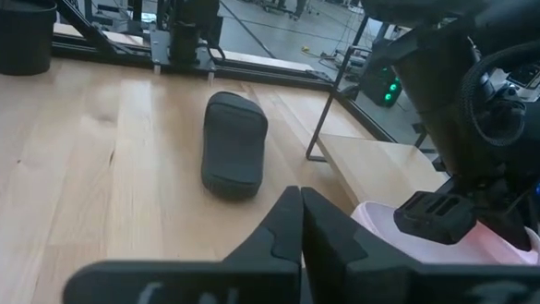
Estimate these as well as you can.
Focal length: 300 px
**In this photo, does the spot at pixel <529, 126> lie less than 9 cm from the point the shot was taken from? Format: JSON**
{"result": false}

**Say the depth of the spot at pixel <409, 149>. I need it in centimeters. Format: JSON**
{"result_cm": 51.7}

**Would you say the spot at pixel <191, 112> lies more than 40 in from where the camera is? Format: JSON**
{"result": false}

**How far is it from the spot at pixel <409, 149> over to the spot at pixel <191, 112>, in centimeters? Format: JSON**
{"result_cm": 37.8}

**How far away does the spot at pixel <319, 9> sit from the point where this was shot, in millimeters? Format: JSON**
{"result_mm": 4452}

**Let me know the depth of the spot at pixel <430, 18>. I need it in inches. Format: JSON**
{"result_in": 9.1}

